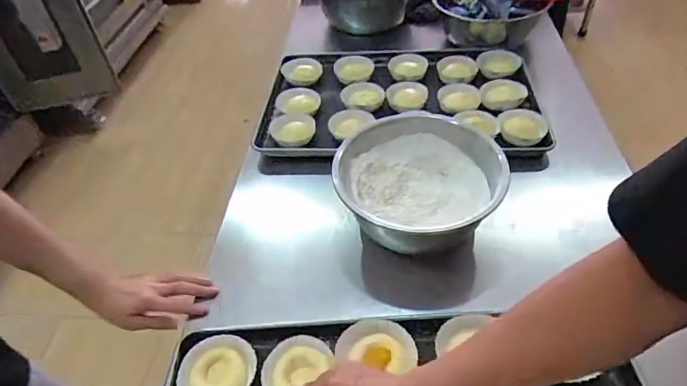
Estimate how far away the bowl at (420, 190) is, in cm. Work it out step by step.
Edges: (331, 182), (509, 182)
Real size ≈ 29.8 cm
Apparent size = 509 − 331 = 178 px
Focal length ≈ 460 px
Distance from the camera = focal length × real size ÷ apparent size = 460 × 29.8 ÷ 178 = 77.0 cm
